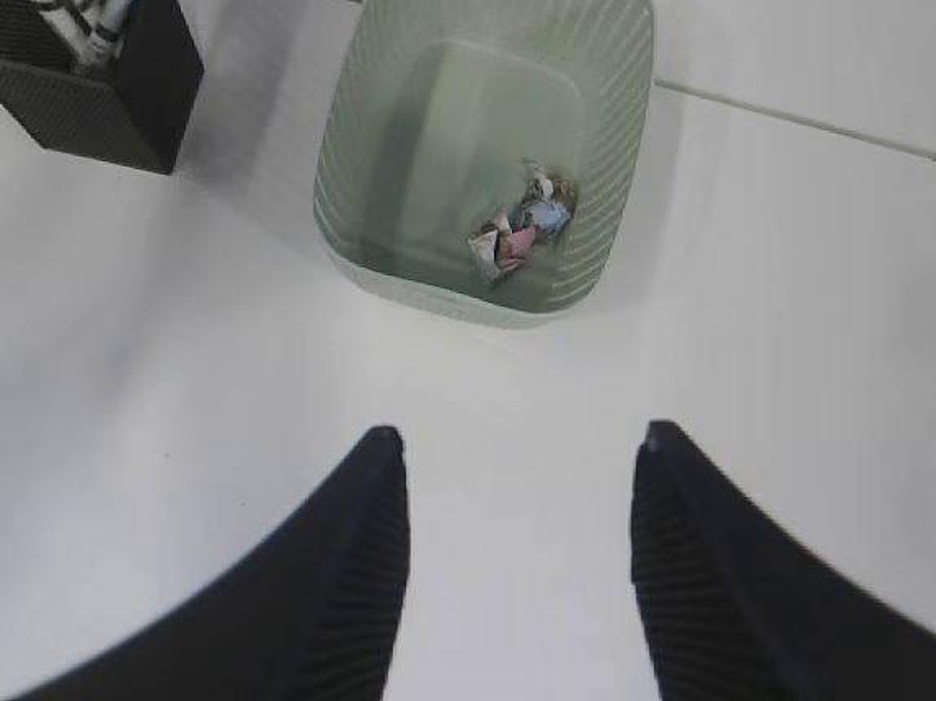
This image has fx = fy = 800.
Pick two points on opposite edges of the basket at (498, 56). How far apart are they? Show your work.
Actual size ≈ 15.9 cm
Edge pixels: (340, 80), (637, 154)
Apparent size = √((637 − 340)² + (154 − 80)²) = 306 px
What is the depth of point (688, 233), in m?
0.506
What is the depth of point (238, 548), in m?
0.415
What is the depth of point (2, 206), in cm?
44.0
